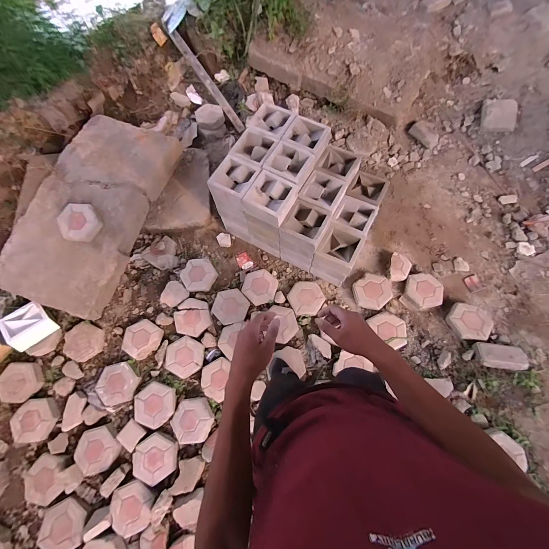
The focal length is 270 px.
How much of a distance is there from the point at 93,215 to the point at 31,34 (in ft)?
3.927

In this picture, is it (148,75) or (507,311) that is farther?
(148,75)

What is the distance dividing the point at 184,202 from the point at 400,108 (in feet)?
5.252

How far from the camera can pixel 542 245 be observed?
1.654m

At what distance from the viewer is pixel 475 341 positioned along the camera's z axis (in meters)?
1.420

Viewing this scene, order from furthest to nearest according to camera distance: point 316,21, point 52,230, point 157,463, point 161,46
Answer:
point 161,46 → point 316,21 → point 52,230 → point 157,463

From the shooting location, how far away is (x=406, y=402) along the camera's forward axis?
0.450 metres

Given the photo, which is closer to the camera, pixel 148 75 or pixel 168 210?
pixel 168 210

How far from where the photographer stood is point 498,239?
1684mm

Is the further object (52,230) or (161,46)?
(161,46)

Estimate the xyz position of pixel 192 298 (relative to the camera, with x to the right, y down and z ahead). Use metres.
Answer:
(-0.498, 0.143, 1.603)

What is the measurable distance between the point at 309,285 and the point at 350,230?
39.3 centimetres

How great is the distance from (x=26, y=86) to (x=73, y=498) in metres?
2.330

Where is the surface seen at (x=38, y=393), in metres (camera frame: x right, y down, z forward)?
(-1.265, 0.639, 1.421)

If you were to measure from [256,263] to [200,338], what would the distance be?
0.564 meters

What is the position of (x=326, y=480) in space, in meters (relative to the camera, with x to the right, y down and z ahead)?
(0.055, 0.218, 0.280)

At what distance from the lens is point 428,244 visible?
1.693m

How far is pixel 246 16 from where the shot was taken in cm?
182.0

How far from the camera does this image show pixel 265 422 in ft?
1.661

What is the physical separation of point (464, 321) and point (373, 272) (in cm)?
54.5

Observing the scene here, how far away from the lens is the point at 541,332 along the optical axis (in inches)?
57.30

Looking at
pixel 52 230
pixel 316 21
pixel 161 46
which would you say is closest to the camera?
pixel 52 230

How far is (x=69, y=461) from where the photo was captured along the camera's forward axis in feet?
4.275
